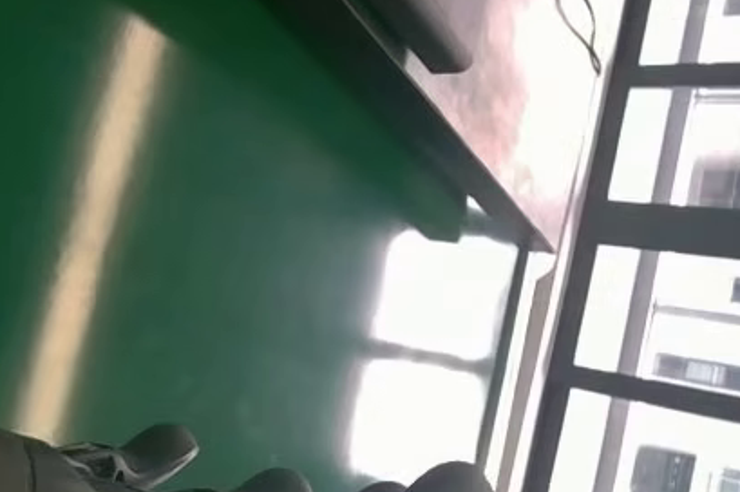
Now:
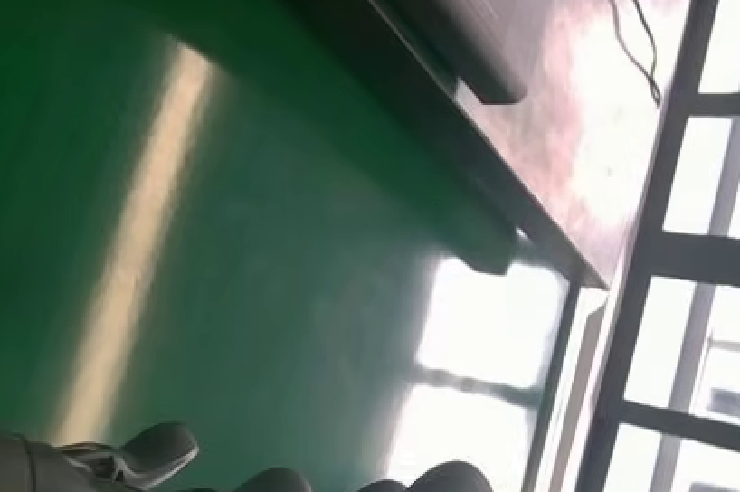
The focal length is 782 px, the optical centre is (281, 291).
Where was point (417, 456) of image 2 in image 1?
[373, 432]
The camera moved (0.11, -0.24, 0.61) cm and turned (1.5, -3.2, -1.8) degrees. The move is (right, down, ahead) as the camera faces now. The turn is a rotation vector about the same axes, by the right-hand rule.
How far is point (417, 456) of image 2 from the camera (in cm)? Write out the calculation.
Same point in image 1: (373, 432)
Lens distortion: small
With the camera's turn undone = (373, 432) rotated by (-1.5, 3.2, 1.8) degrees = (413, 458)
Shift in x = 413 - 417 = -4 px, too small to triangulate
Depth ≈ 52.9 cm
